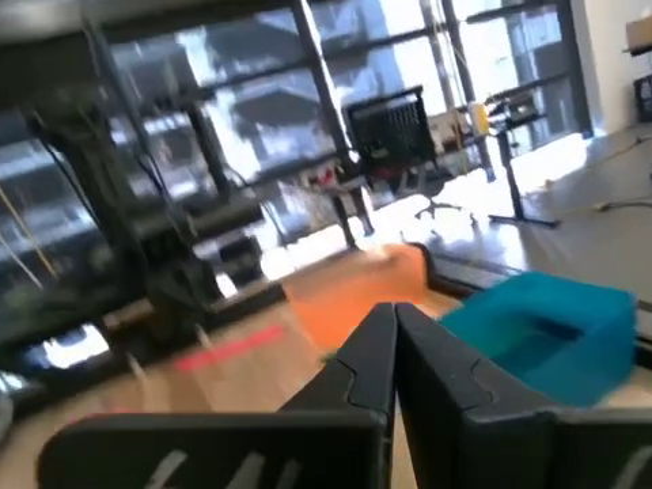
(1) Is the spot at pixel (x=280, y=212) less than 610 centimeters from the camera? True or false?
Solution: true
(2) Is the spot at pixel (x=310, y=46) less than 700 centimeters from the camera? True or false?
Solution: true
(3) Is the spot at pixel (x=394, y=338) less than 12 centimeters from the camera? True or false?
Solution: true
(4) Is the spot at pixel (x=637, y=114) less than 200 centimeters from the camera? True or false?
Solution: false
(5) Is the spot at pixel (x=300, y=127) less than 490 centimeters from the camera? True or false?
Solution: true
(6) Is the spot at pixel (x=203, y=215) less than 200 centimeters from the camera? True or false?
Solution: true
